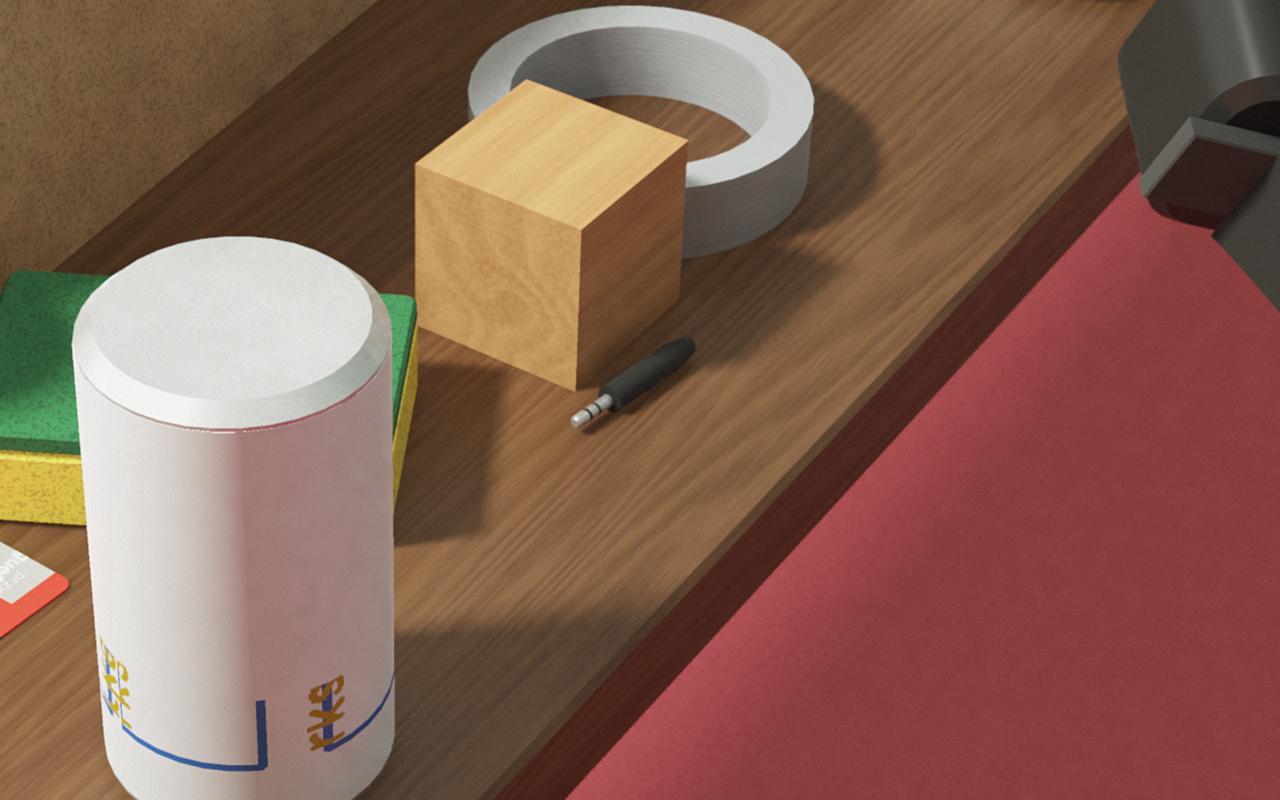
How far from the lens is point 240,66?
3.106 ft

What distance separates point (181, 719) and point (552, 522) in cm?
14.4

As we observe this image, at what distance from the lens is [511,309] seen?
851 mm

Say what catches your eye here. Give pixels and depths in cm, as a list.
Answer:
- can (240, 521): 65.9 cm

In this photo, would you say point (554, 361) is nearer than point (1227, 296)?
Yes

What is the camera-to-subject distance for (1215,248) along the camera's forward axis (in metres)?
2.379

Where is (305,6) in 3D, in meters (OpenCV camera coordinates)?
(-0.101, -0.119, 0.971)

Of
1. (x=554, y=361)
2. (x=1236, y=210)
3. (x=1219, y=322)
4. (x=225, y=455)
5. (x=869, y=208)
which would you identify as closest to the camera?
(x=225, y=455)

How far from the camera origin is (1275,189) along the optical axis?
0.699 m

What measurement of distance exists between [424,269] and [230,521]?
213mm

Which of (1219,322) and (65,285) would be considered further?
(1219,322)

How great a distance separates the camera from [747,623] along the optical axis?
79.65 inches

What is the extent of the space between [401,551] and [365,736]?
0.091m

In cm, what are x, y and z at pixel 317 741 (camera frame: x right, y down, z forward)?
(-7.1, 7.5, 70.3)

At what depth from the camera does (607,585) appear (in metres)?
0.792

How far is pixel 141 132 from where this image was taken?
0.908 metres

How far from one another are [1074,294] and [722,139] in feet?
4.592

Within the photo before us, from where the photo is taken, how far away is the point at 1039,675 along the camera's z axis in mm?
1996
